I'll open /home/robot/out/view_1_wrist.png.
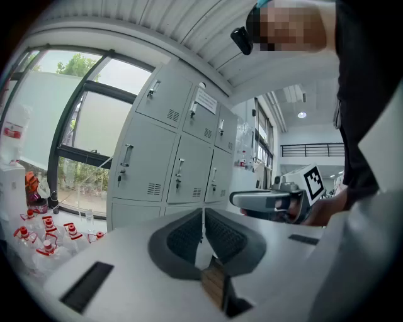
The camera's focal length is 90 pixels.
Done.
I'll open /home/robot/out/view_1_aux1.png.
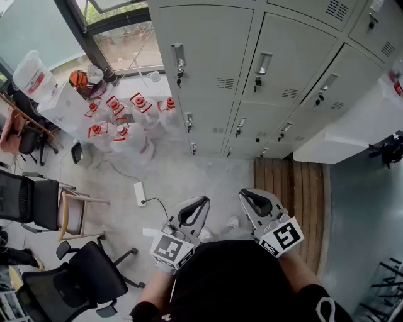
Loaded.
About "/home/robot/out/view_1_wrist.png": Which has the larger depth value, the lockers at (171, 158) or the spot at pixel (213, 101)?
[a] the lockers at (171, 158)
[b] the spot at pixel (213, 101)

b

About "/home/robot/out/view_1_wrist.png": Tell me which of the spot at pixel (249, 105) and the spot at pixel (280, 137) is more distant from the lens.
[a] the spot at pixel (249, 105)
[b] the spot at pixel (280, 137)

b

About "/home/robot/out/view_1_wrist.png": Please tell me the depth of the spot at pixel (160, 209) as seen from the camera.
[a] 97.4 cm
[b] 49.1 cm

b

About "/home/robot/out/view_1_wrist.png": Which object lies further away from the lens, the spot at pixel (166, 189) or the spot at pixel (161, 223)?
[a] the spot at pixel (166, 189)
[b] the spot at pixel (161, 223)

a

